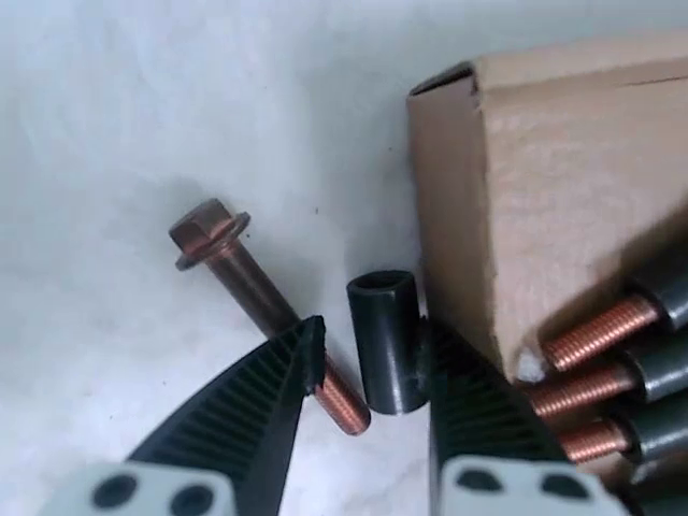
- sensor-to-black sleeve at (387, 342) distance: 13.8 cm
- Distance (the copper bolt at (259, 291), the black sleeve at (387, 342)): 3.9 cm
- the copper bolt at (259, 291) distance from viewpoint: 13.5 cm
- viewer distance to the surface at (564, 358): 13.2 cm
